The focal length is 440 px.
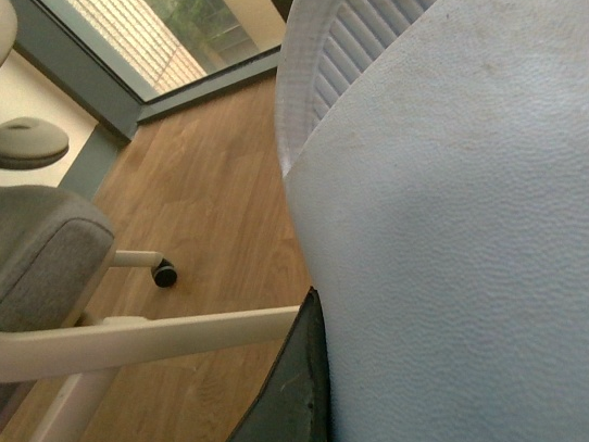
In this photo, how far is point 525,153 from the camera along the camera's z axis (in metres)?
0.059

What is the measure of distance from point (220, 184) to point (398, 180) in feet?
3.426

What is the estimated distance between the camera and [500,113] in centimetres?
6.1

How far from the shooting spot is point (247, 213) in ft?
3.169

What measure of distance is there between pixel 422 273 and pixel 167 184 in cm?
123.2

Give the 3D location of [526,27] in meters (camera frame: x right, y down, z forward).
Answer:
(0.035, -0.029, 0.064)

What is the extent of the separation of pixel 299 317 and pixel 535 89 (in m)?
0.050

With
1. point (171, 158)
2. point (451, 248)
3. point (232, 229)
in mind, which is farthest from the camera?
point (171, 158)

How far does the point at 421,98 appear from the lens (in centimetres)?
6.8

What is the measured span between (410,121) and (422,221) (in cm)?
1.6

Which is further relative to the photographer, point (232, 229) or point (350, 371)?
point (232, 229)

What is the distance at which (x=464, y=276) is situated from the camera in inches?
2.39

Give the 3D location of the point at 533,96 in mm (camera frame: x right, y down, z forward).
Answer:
(34, -18, 61)

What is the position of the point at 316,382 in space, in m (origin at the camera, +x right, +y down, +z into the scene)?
(0.003, 0.024, 0.065)

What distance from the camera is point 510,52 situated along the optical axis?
0.209 ft

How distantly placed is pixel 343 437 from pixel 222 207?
0.980m

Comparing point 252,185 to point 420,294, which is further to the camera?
point 252,185

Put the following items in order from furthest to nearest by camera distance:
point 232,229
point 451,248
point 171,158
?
1. point 171,158
2. point 232,229
3. point 451,248

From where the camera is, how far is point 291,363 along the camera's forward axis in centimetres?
6.7

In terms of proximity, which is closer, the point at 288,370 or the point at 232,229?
the point at 288,370

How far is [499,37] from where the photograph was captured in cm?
6.5

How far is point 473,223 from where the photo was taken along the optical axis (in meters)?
0.061
